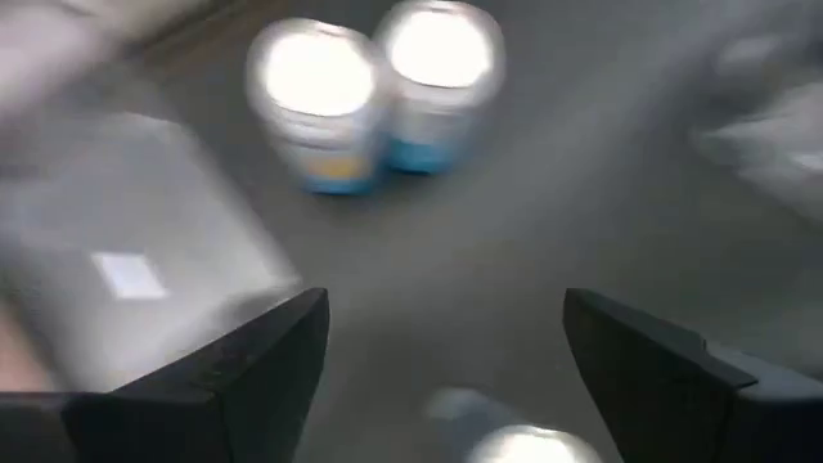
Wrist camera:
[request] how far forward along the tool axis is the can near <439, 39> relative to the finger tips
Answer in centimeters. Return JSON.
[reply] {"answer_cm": 15.5}
